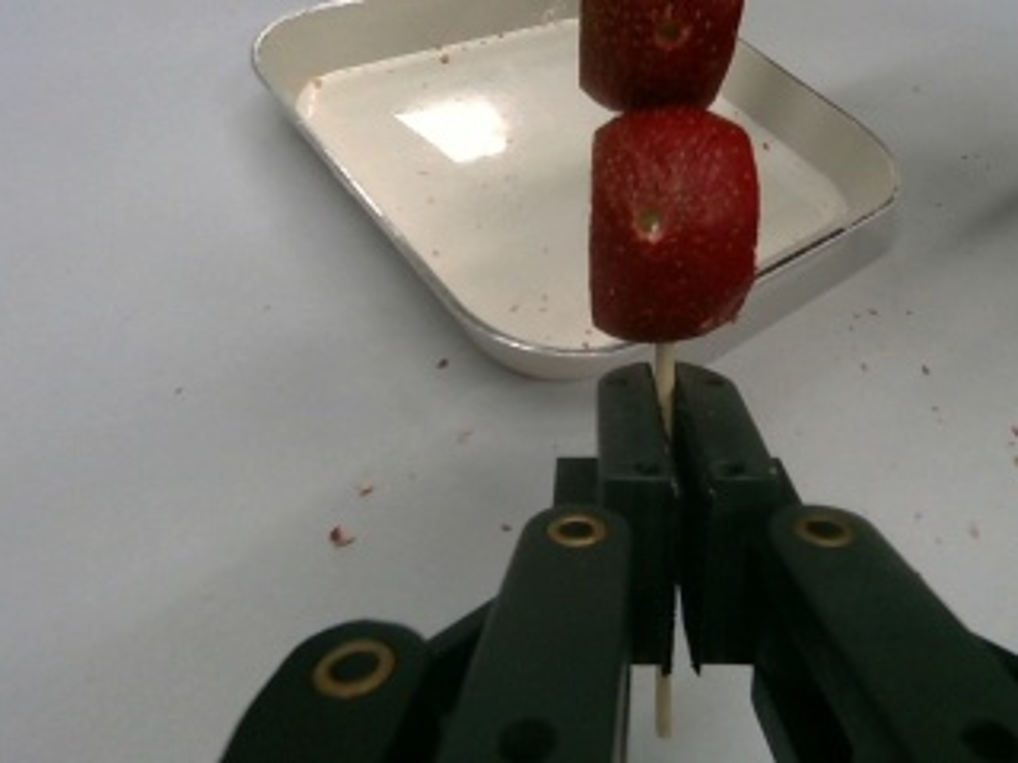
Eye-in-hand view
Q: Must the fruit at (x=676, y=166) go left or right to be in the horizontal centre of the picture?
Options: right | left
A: left
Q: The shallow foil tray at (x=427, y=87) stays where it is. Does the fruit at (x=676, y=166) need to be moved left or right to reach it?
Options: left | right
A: left
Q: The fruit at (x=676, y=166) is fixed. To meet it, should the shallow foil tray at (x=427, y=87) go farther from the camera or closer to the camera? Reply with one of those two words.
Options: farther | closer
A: closer
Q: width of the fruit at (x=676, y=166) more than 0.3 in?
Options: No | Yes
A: Yes
